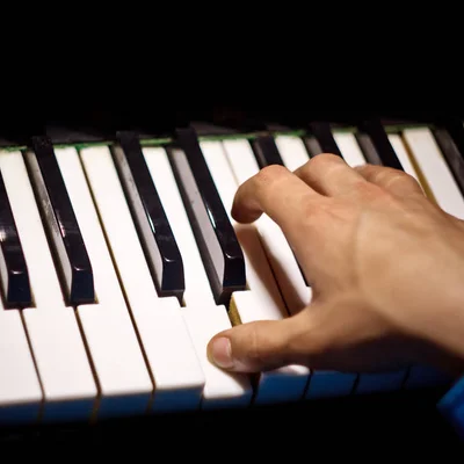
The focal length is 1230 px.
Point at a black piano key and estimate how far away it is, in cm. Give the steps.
Location: (207, 216)
Endpoints: (179, 130), (227, 302)
Apparent span = √((227 - 179)² + (302 - 130)²) = 179 px
Actual span ≈ 8.4 cm
Depth = focal length · actual span / apparent span = 1230 · 8.4 / 179 = 57.7 cm
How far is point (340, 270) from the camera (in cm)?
51.8
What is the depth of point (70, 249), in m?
0.548
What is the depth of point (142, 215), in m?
0.580
